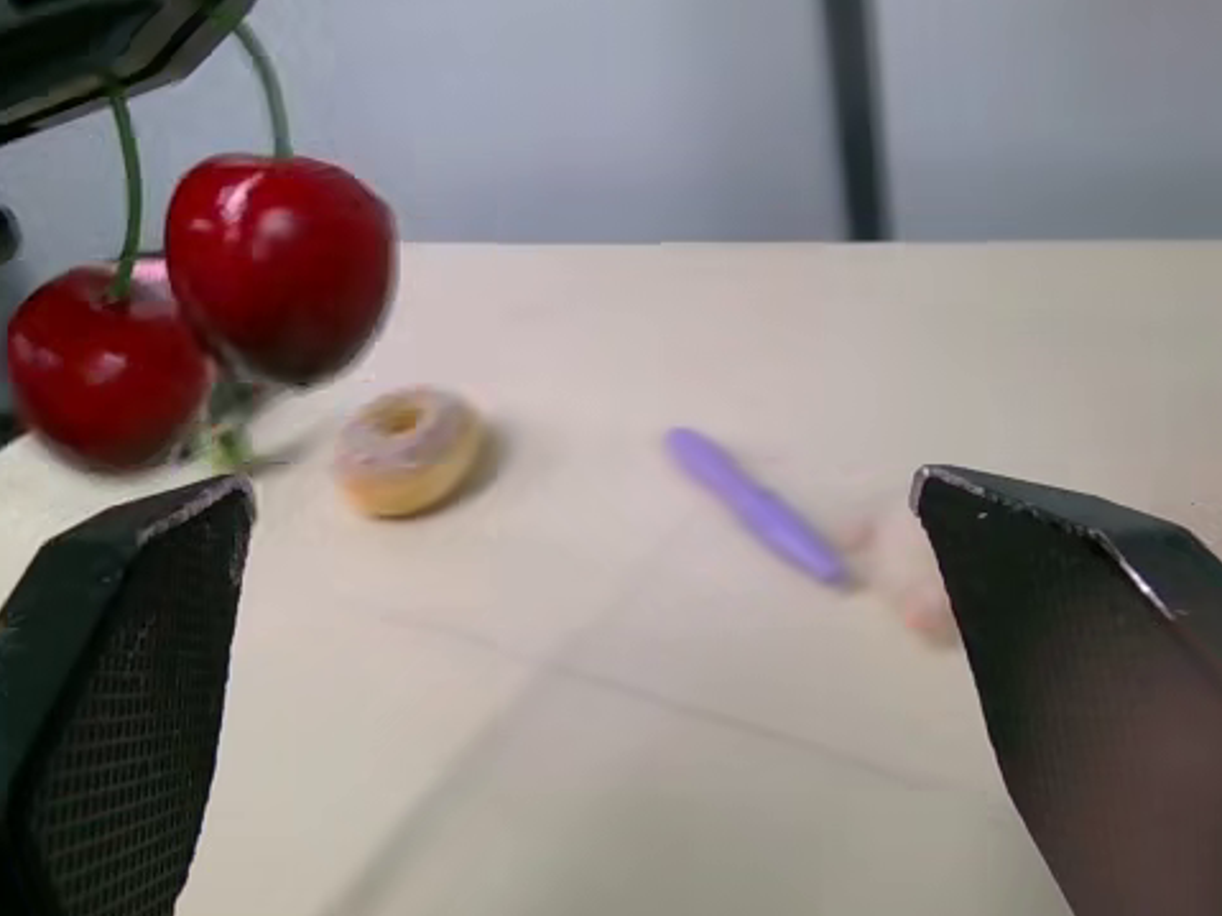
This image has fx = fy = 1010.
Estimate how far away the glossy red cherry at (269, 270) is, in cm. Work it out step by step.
Actual span ~ 2.9 cm
Edges: (169, 270), (394, 270)
Apparent span = 394 - 169 = 225 px
Distance from the camera = focal length * actual span / apparent span = 1010 * 2.9 / 225 = 13.0 cm
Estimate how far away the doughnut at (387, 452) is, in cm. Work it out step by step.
Actual span ~ 7.1 cm
Edges: (338, 452), (478, 452)
Apparent span = 478 - 338 = 140 px
Distance from the camera = focal length * actual span / apparent span = 1010 * 7.1 / 140 = 51.2 cm
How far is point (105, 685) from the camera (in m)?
0.07
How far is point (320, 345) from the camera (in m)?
0.13
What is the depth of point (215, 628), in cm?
8.5
